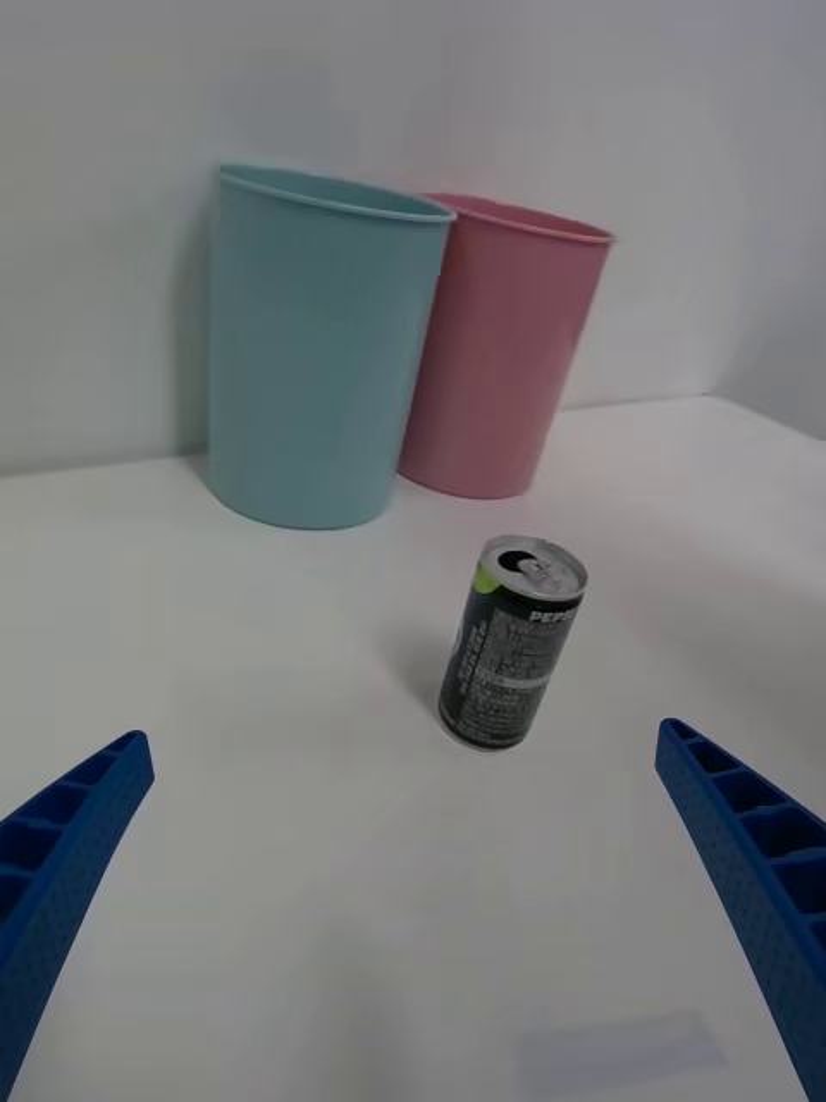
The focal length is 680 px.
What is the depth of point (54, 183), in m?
0.42
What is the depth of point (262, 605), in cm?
42.5
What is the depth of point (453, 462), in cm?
58.1
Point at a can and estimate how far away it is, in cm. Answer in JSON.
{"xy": [510, 646], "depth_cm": 31.8}
